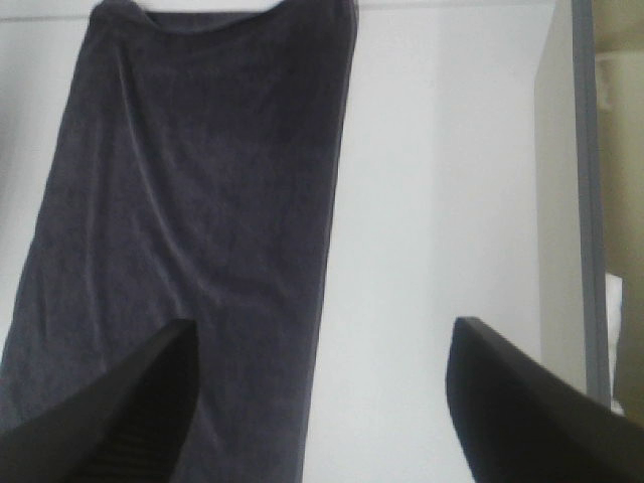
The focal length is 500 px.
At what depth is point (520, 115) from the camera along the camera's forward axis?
443 millimetres

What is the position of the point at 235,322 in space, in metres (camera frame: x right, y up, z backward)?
(-0.081, -0.092, -0.472)

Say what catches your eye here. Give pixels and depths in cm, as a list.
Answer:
- towel (192, 222): 49.7 cm

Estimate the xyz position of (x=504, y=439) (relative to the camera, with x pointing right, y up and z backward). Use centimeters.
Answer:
(3.3, -3.9, -9.1)

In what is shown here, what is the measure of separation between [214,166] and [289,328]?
17.6 cm

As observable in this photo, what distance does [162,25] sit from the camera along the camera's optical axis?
536mm

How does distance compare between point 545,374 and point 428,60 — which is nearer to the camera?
point 545,374

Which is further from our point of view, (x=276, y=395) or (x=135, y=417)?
(x=276, y=395)

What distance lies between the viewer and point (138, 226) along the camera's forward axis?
1.661 feet

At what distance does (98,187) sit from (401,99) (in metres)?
0.319

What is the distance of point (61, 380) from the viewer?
502 millimetres

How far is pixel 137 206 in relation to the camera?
1.671ft

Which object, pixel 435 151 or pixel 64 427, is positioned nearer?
pixel 64 427

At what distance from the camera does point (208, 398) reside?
463 millimetres

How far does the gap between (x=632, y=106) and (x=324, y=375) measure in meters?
0.346

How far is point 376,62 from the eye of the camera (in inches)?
19.03

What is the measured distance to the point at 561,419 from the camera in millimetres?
77

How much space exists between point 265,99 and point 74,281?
266 mm
